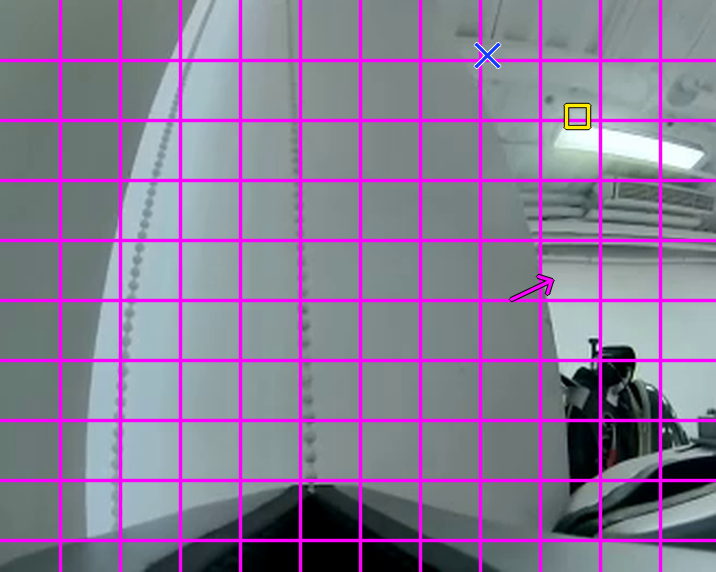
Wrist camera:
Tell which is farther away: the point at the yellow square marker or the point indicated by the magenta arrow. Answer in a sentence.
That's the point indicated by the magenta arrow.
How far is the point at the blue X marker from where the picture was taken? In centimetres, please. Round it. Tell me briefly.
About 143 cm from the camera.
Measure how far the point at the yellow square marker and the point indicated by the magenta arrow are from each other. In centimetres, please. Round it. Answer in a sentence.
I'd say 142 cm.
